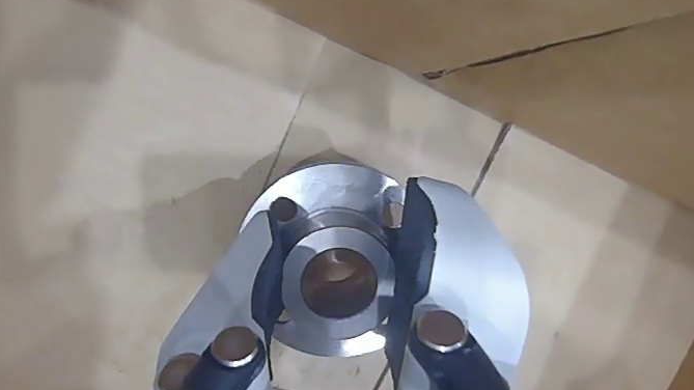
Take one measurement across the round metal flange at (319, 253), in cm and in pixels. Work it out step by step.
True span ≈ 5.0 cm
Edge pixels: (310, 354), (328, 161)
Apparent span = √((328 − 310)² + (354 − 161)²) = 194 px
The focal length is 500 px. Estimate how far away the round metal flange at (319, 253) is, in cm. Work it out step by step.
Depth = focal length × true span ÷ apparent span = 500 × 5.0 ÷ 194 = 12.9 cm
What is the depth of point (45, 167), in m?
0.137
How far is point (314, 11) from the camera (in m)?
0.123
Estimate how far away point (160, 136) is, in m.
0.140
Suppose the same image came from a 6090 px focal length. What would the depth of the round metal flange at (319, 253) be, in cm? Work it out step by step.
Depth = focal length × true span ÷ apparent span = 6090 × 5.0 ÷ 194 = 157.0 cm
